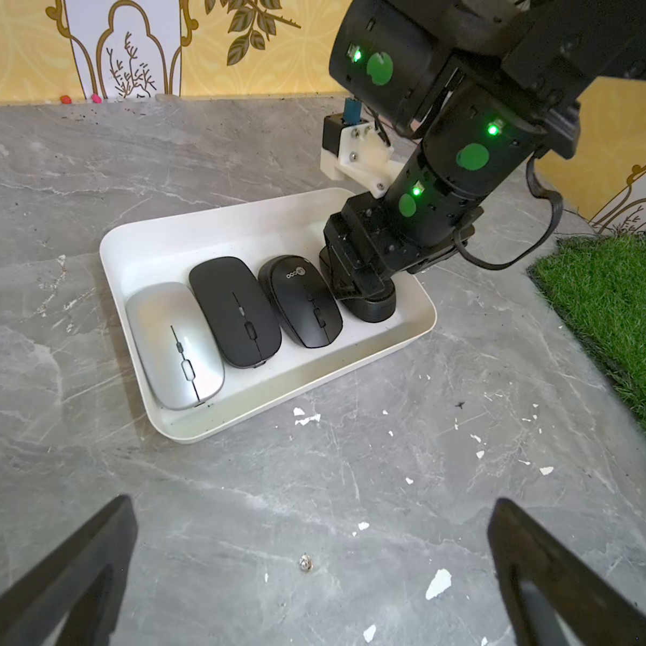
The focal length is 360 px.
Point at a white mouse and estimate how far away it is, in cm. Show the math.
Location: (176, 344)
Edge pixels: (155, 285), (196, 405)
Apparent size = sqrt((196 - 155)**2 + (405 - 285)**2) = 127 px
Physical size ~ 10.6 cm
Distance from the camera = focal length * physical size / apparent size = 360 * 10.6 / 127 = 30.0 cm
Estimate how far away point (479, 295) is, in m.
0.441
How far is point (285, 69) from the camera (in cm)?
56.9
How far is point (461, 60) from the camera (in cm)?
19.7
